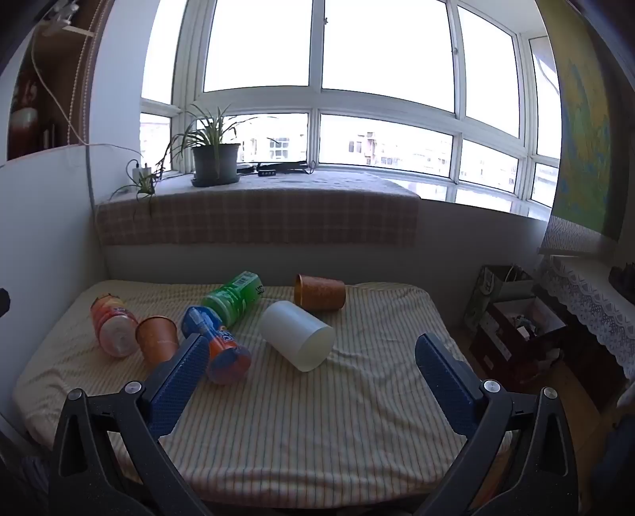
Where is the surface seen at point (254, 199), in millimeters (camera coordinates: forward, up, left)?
(538, 148, 134)

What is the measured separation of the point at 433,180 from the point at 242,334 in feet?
4.29

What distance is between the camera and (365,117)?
1.12m

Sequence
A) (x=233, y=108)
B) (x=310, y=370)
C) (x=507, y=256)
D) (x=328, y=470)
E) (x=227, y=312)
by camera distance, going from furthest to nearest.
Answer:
(x=233, y=108), (x=507, y=256), (x=227, y=312), (x=310, y=370), (x=328, y=470)

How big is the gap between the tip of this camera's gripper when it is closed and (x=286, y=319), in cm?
19.9

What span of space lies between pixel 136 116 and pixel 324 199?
793mm

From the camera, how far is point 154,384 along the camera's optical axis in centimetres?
6.5

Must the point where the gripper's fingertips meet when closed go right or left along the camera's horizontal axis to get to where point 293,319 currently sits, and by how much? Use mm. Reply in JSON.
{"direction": "left", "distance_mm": 27}

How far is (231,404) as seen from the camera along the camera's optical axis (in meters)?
0.26

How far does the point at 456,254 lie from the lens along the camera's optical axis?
0.64 meters

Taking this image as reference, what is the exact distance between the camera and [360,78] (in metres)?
1.03

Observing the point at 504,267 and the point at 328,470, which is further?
the point at 504,267

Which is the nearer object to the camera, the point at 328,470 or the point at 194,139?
the point at 328,470

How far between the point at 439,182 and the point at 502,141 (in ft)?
2.26

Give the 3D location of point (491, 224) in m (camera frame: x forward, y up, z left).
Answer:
(0.595, 0.123, -0.544)

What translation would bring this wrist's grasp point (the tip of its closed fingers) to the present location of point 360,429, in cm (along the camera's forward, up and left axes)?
(10.6, -15.6, -5.5)

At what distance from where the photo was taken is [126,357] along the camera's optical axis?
0.959 ft

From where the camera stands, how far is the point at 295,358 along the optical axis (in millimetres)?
289

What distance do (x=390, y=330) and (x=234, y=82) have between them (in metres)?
1.34

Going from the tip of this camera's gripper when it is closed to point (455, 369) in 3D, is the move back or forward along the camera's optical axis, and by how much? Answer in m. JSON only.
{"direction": "back", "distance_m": 0.057}

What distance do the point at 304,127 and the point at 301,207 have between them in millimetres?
835

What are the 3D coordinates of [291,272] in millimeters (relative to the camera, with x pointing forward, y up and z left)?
(617, -20, 53)

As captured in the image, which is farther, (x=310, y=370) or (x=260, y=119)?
(x=260, y=119)

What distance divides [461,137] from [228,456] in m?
1.69

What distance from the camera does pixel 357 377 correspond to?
0.30 metres

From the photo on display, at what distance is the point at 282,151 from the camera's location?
119.9 cm

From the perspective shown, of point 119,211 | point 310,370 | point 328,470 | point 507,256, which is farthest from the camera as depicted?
point 507,256
